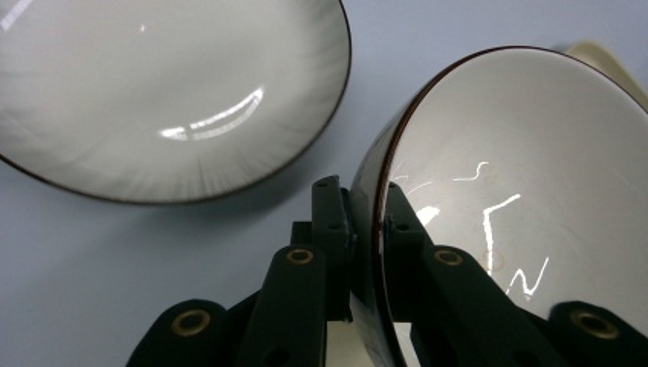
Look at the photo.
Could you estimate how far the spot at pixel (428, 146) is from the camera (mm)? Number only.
136
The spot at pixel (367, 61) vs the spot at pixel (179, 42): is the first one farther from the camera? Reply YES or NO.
YES
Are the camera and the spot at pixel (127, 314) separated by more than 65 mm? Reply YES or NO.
YES
